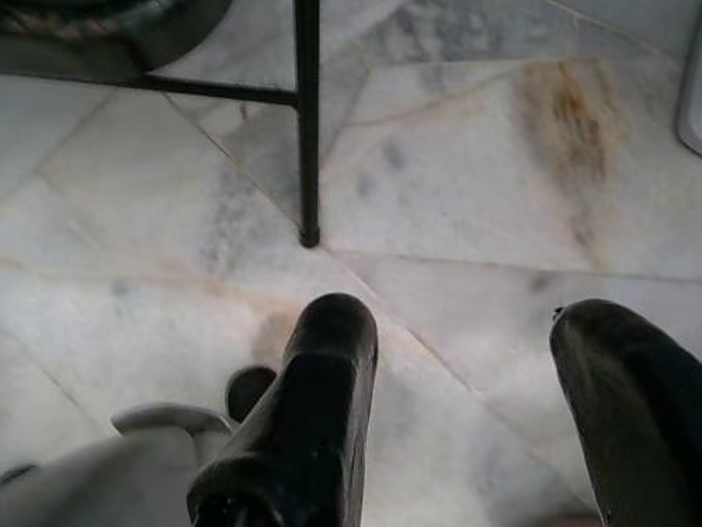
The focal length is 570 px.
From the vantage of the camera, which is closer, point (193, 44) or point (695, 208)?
point (193, 44)

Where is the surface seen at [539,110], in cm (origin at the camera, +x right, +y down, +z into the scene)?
(21.5, -17.3, 63.4)

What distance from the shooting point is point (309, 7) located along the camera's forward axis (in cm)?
42.0

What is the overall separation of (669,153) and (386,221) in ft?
1.082

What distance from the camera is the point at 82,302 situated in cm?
62.1

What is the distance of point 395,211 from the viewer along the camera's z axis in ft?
2.080

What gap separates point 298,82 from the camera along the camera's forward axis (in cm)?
46.2

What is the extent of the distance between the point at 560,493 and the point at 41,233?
24.92 inches

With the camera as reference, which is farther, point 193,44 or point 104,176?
point 104,176

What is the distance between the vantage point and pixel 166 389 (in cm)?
61.3

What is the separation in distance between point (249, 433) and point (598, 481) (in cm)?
5.6

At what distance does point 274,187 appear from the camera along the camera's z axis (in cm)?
63.5

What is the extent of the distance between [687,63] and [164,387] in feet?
2.268

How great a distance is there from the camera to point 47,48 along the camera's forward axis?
0.239m

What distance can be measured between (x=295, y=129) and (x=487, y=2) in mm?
264

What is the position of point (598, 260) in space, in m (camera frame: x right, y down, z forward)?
(0.283, -0.003, 0.629)

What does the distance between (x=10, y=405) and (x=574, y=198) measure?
65.6 cm

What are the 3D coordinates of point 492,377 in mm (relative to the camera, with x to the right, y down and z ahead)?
(157, 126, 615)

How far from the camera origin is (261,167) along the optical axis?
636 mm

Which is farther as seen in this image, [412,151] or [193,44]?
[412,151]

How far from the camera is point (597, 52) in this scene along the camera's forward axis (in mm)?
635
